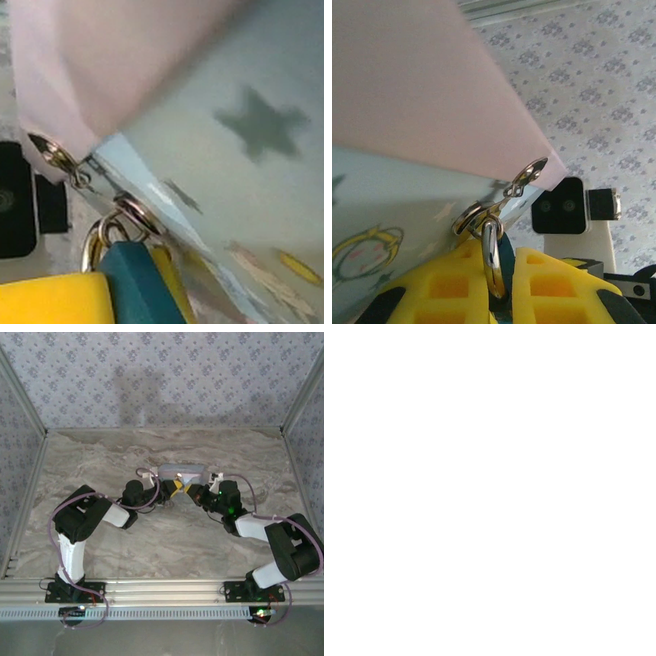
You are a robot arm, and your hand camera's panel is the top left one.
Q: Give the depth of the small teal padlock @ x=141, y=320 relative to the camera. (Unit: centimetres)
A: The small teal padlock @ x=141, y=320 sits about 9.8 centimetres away.
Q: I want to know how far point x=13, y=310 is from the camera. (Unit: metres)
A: It's about 0.109 metres away.
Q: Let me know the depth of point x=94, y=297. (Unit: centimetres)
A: About 10.5 centimetres from the camera.
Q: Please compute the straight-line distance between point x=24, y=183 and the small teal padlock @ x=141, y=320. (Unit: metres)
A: I'd say 0.111 metres.
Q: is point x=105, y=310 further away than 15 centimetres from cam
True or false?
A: False
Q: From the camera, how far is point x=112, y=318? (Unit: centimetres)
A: Roughly 10.4 centimetres from the viewpoint.
